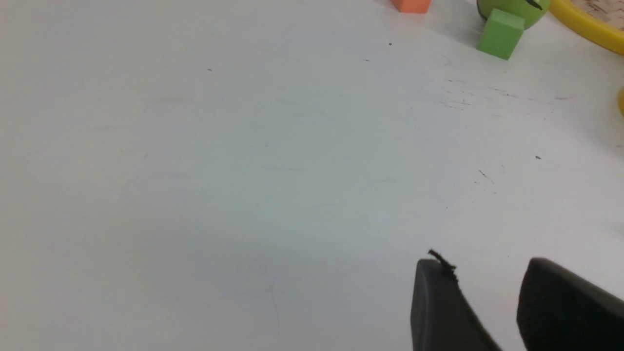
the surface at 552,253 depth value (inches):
10.9
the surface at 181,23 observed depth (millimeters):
373
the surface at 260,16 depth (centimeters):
41.0
